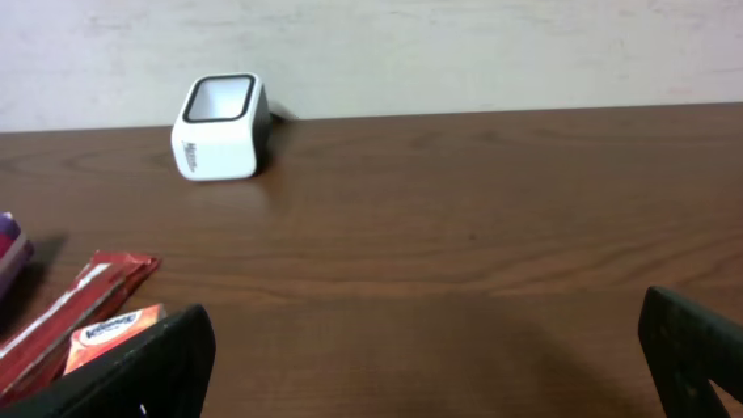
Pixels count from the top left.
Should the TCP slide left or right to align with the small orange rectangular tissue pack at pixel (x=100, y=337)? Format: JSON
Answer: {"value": "left"}
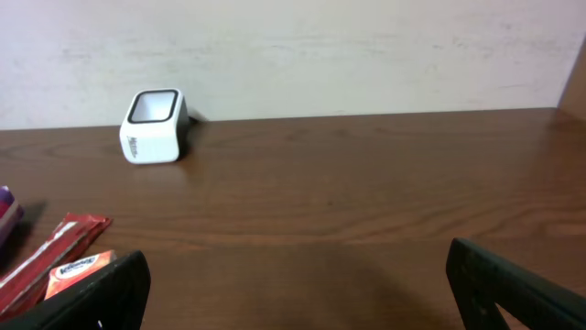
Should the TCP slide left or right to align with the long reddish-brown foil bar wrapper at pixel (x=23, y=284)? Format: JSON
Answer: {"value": "left"}
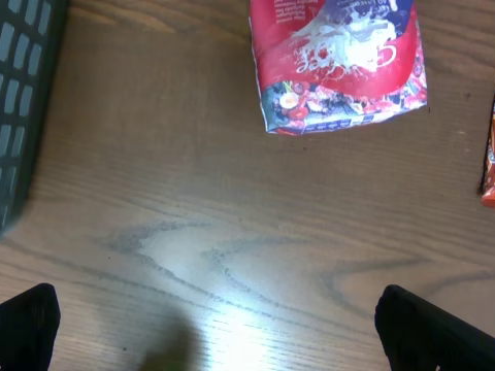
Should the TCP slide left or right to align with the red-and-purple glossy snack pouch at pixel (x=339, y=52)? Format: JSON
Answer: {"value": "right"}
